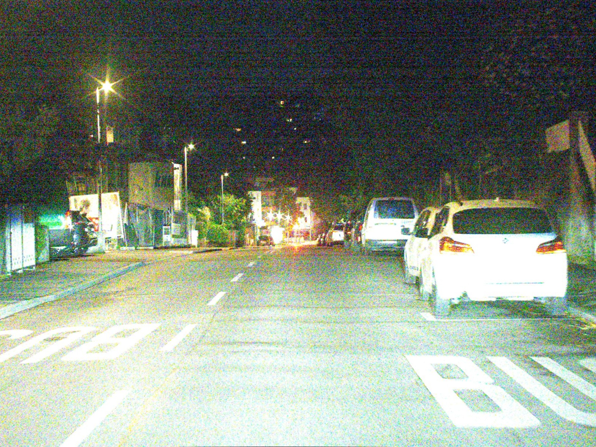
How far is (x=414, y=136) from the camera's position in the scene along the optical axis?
55.9 metres

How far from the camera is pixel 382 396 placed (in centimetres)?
989

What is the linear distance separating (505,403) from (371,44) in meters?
34.0

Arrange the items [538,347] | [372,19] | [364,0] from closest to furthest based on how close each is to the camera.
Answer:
1. [538,347]
2. [372,19]
3. [364,0]

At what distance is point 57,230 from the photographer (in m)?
35.0

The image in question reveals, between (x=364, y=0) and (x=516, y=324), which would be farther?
(x=364, y=0)

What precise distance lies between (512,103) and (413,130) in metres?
14.6

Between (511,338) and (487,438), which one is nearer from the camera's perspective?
(487,438)

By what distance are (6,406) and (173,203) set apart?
59.6 m

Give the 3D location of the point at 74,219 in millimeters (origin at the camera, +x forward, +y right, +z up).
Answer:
(37435, -6567, 128)

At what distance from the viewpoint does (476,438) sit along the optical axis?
803 cm

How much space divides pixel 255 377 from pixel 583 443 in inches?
138

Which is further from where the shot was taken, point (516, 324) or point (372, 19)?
point (372, 19)

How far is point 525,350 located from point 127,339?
14.8 ft

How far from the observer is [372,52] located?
141 feet

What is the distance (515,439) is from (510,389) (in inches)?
87.4

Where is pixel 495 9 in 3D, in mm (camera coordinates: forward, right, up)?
(42013, 6471, 6968)

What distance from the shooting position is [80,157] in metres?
35.5

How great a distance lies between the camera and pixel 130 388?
1034 centimetres

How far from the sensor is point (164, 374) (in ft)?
37.0

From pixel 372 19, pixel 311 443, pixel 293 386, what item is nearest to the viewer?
pixel 311 443

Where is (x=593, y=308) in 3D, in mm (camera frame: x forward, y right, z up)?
(16767, 3861, -1112)

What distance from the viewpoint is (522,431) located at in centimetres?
836
